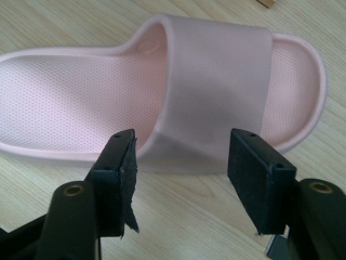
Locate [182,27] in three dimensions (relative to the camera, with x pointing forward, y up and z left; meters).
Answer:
(0.119, 0.052, -0.005)

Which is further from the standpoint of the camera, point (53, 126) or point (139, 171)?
point (139, 171)

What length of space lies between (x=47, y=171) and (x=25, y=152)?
0.031 m

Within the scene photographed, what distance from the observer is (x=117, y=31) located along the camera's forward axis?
197mm

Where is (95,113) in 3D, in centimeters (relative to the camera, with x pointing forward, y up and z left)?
(16.4, 1.2, 5.5)

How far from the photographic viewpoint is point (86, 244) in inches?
1.95

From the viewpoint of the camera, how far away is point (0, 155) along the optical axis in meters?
0.183

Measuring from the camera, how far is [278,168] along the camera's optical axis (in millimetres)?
72

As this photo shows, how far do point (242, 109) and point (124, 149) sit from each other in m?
0.080

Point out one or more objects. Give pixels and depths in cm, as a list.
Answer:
- slipper (96, 102): 16.5 cm

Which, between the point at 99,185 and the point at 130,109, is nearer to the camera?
the point at 99,185

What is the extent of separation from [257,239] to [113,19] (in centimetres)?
22.1

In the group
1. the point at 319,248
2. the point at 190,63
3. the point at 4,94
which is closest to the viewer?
the point at 319,248

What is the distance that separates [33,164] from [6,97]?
5.8cm

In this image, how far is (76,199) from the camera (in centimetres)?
6.3

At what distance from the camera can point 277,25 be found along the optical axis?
0.690ft

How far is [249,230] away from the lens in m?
0.197

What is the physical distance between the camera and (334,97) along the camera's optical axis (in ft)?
0.691
